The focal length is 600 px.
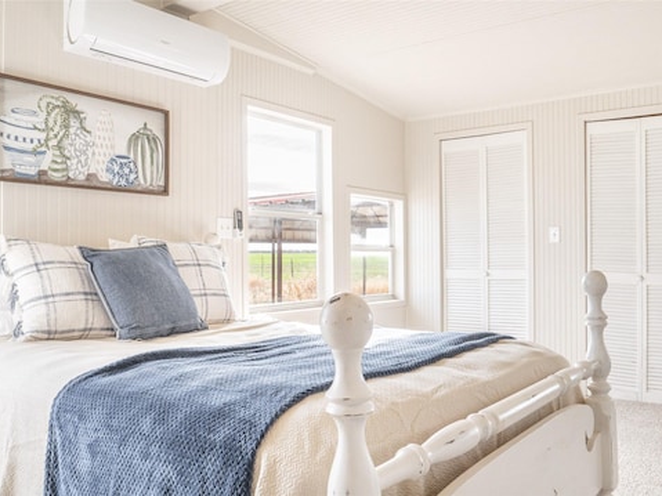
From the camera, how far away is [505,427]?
137 cm

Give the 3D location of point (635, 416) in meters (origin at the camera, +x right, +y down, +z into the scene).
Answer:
(1.81, 1.01, 3.56)

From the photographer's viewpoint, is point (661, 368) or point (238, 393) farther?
point (661, 368)

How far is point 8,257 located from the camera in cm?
225

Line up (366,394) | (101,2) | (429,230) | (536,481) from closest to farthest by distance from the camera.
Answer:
(366,394)
(536,481)
(101,2)
(429,230)

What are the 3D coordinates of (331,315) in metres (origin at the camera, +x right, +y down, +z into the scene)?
(0.00, 0.10, 0.91)

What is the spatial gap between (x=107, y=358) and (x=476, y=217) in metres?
3.42

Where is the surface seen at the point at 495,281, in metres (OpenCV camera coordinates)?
(1.24, 0.25, 4.53)

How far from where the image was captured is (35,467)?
1.58 m

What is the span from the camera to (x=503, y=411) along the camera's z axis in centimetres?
137

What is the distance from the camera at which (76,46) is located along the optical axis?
2595 millimetres

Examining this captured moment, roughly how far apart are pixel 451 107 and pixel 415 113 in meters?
0.34

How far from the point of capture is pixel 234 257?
3.46 m

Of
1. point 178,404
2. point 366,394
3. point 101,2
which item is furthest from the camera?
point 101,2

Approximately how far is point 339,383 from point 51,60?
7.88ft

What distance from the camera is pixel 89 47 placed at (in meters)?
2.58

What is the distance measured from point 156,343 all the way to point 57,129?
1.18 meters

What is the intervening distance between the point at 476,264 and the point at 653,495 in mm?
2371

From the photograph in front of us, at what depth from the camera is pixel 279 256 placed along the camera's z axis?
3.87 metres

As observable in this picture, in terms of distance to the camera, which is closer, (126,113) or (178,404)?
(178,404)

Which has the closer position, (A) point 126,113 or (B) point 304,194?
(A) point 126,113

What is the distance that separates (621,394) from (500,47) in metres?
2.40

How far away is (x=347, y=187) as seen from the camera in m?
4.30
